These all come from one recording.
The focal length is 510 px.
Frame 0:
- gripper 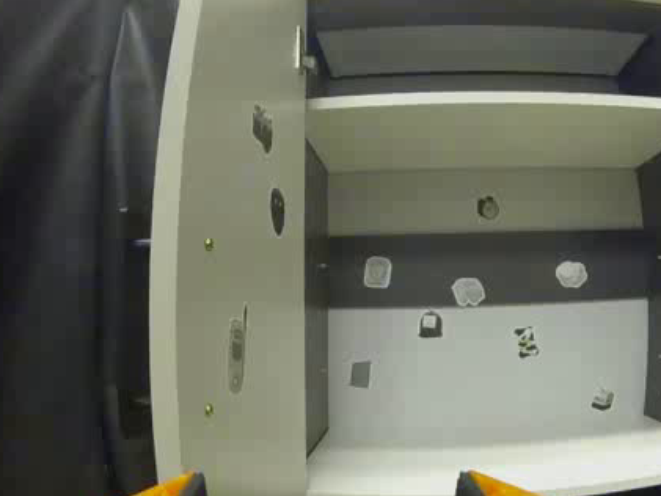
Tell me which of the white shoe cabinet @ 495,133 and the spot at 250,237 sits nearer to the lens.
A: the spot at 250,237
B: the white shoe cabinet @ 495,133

A: the spot at 250,237

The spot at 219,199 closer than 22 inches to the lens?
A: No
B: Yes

B: Yes

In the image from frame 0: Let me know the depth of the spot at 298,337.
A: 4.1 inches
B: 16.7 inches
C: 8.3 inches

B: 16.7 inches

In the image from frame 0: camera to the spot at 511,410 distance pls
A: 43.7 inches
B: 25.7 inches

B: 25.7 inches

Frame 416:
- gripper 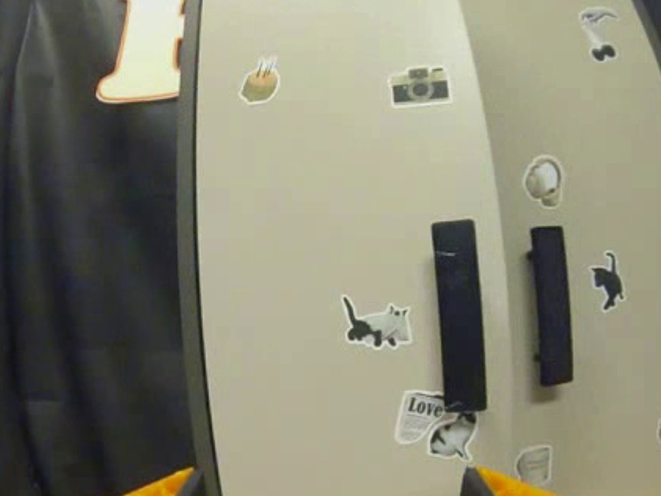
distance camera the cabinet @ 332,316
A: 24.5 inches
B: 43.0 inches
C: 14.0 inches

C: 14.0 inches

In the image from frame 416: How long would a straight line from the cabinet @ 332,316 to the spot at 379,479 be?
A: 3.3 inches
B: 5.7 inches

B: 5.7 inches

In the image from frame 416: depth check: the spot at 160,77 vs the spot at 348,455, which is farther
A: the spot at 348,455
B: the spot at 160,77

B: the spot at 160,77

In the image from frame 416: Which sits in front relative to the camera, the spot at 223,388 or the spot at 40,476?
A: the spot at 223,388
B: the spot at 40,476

A: the spot at 223,388

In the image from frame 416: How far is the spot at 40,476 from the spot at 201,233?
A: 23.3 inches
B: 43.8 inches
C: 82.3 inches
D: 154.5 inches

A: 23.3 inches

